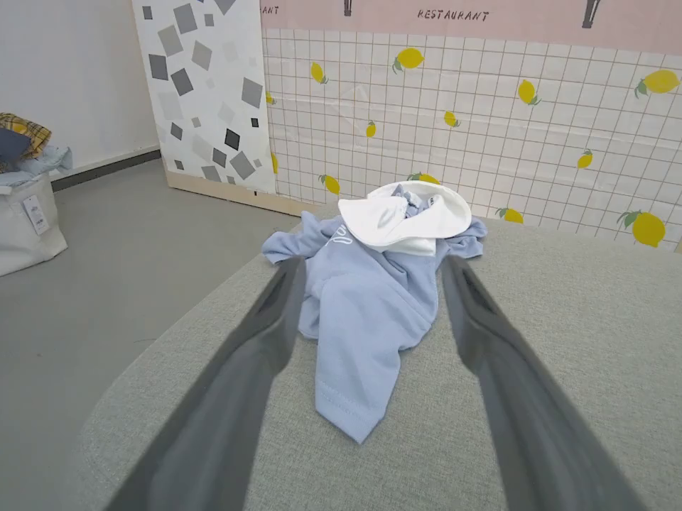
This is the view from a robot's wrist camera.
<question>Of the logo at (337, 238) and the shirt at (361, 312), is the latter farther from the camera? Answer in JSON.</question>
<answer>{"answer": false}</answer>
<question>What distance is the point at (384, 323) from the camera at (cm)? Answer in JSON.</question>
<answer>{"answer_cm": 28.9}</answer>
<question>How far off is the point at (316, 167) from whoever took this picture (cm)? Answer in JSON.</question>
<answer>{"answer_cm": 118.0}</answer>
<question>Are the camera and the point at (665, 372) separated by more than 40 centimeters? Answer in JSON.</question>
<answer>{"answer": false}</answer>
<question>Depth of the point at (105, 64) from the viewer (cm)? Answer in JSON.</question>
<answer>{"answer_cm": 150.2}</answer>
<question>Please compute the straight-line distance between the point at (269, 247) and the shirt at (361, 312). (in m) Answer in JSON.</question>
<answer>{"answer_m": 0.179}</answer>
